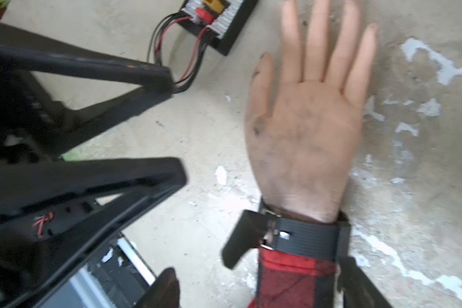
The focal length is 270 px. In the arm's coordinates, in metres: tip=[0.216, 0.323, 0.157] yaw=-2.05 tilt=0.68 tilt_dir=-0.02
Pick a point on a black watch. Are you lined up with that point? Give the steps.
Black watch: pixel (264, 228)
Spot straight below the gripper: (305, 229)
Offset right in the image ≈ -0.026 m
Offset up in the image ≈ -0.001 m
Image right, in the arm's axes = (cos(yaw), sin(yaw)) = (cos(-2.05), sin(-2.05)) = (-0.461, -0.887)
Image up, in the arm's axes = (-sin(yaw), cos(yaw)) = (0.887, -0.461)
Move = offset right * image right + offset up * image up = -0.026 * (-0.461, -0.887) + (-0.001) * (0.887, -0.461) = (0.011, 0.024) m
New position = tip + move = (0.216, 0.323) + (0.011, 0.024) = (0.227, 0.347) m
Distance to move = sqrt(0.011^2 + 0.024^2) = 0.026 m
Lined up (within 0.02 m)? 0.026 >= 0.02, so no
